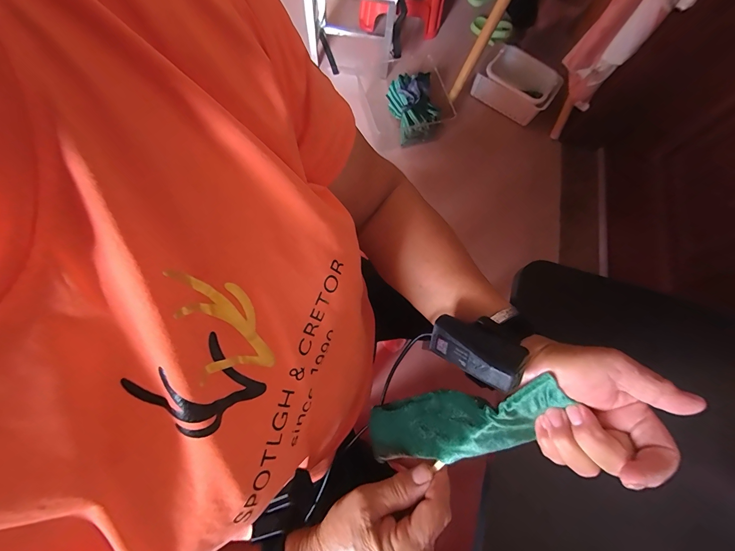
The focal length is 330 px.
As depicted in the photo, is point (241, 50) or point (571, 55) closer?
point (241, 50)

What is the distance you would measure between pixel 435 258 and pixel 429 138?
1.131 metres

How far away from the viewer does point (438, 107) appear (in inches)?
47.78

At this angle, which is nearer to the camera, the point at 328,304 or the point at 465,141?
the point at 328,304

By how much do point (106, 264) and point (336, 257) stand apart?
0.126 m

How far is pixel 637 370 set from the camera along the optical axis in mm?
223

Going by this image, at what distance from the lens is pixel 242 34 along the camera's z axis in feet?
0.527

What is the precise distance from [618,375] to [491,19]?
50.46 inches

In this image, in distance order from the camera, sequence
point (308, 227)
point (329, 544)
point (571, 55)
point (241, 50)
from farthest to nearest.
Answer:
point (571, 55) > point (329, 544) > point (308, 227) > point (241, 50)

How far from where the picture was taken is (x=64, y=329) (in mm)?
132

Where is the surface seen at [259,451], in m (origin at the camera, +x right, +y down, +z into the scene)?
(-0.064, 0.104, 0.194)

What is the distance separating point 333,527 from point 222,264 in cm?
22.0

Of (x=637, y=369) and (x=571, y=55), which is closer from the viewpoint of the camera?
(x=637, y=369)

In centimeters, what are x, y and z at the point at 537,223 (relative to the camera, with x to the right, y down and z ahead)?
(63.5, -19.4, 122.7)

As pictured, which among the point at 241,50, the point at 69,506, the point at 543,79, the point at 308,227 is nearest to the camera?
the point at 69,506

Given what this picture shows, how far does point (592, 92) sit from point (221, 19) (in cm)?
134.8

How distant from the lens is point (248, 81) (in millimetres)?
168

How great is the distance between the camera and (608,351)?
9.03 inches

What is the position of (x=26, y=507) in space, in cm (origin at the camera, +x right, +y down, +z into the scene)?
(-12.4, 8.5, 12.0)

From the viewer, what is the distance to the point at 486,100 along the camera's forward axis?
139.3 cm

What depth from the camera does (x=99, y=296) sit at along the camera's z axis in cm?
14.0

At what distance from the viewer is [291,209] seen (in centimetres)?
19.7

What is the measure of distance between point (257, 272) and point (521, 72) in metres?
1.576
